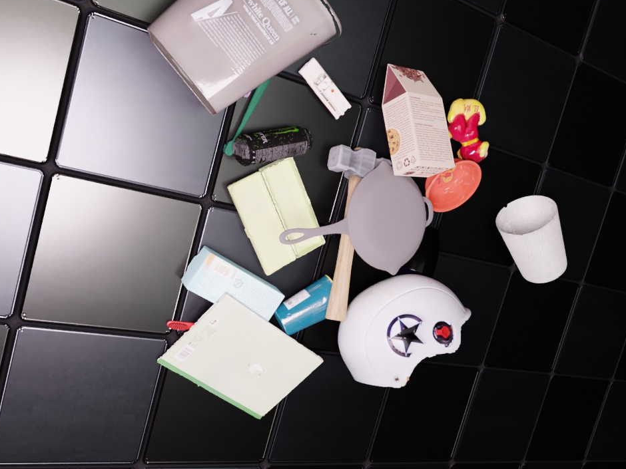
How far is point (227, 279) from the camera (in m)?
1.07
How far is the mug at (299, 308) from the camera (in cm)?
116.4
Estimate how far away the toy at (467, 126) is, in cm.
125.1
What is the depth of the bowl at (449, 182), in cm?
124.8
